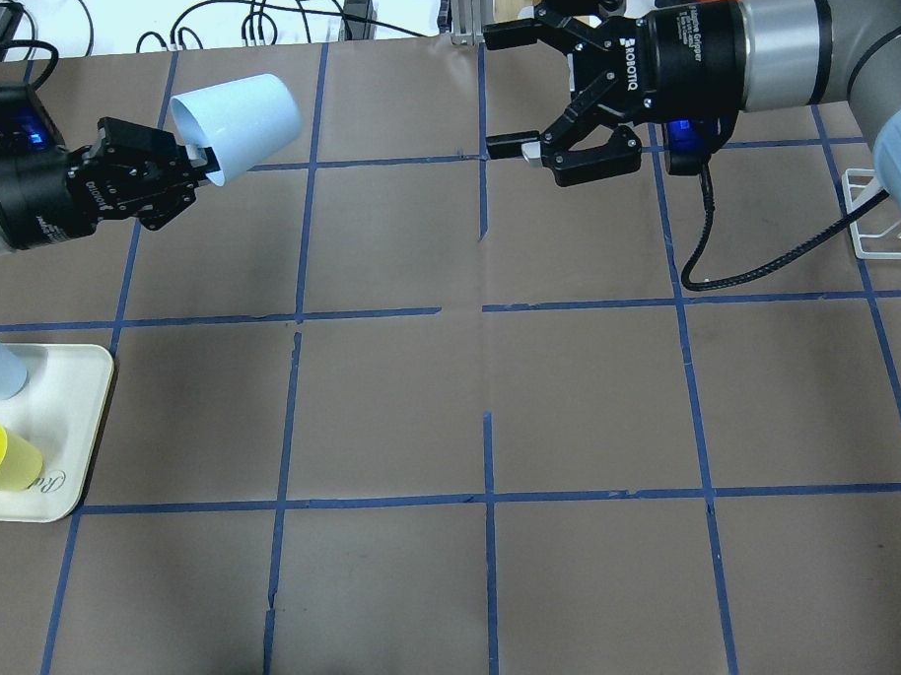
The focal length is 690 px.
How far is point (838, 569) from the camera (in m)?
0.740
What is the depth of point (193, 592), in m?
0.762
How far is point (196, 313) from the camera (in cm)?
90.3
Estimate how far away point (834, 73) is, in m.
0.428
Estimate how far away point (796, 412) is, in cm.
80.5
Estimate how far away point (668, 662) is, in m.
0.705
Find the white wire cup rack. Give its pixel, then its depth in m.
(877, 235), 0.892 m
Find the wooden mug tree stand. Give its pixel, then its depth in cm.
(509, 4), 119.7 cm
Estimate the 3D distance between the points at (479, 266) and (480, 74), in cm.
32.9
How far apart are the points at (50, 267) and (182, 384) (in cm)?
27.8
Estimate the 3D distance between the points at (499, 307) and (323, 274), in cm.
23.9
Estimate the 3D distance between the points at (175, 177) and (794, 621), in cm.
74.1
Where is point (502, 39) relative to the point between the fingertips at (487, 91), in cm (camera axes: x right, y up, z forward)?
1.1, 4.2, 1.1
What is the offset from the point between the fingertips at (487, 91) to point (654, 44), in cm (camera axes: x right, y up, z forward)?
10.5, 1.0, -5.8
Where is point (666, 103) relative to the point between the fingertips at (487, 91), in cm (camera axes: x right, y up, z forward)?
11.7, -2.3, -4.3
